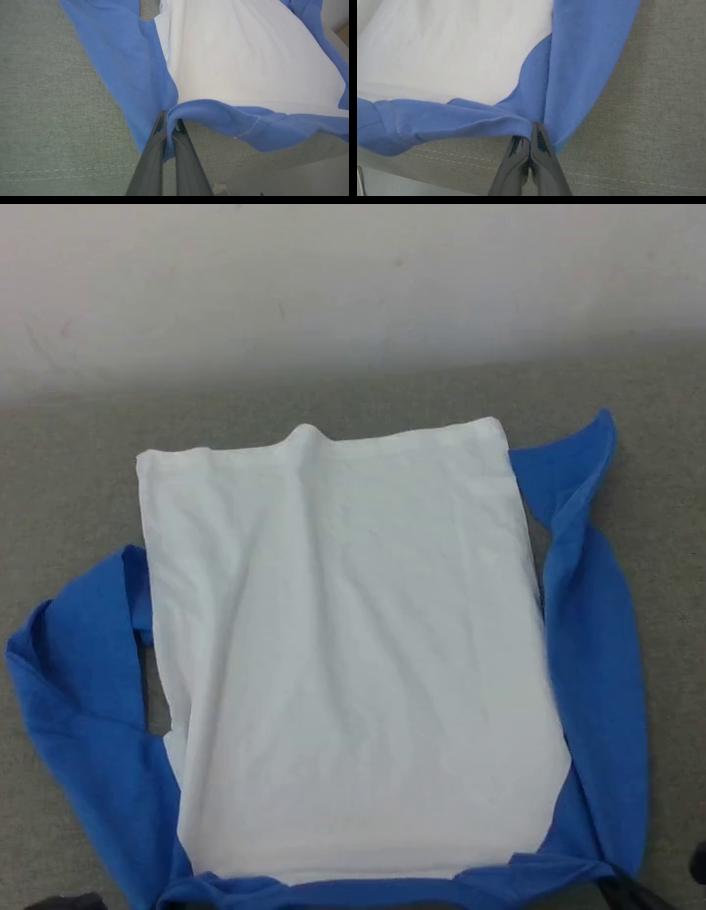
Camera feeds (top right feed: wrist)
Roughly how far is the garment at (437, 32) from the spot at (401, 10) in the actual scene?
6.7 centimetres

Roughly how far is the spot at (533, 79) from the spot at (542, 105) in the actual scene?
2.4 centimetres

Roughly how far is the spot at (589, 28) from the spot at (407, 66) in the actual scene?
18.6 centimetres

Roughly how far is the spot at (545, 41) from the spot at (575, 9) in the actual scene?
3.6 centimetres

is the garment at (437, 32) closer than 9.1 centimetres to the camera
No

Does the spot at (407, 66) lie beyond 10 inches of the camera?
No

